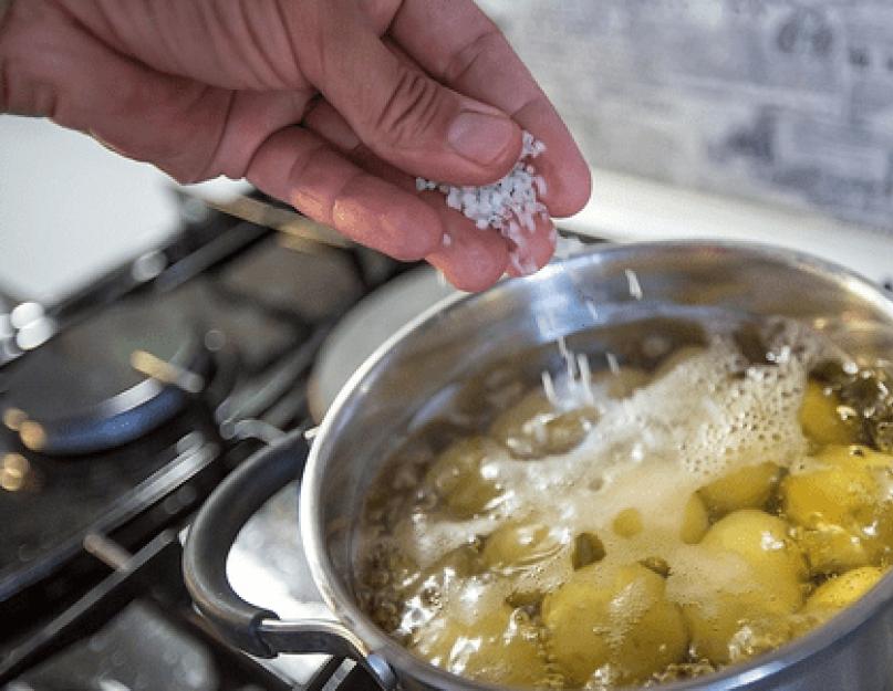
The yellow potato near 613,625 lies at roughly 50.2 centimeters from the camera.
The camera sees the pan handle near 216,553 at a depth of 50.4 centimeters.
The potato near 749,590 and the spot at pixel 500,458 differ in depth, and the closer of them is the potato near 749,590.
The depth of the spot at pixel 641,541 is 53.5 centimeters.
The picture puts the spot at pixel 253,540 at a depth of 64.0 centimeters.
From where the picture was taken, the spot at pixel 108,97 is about 60.2 centimeters away.
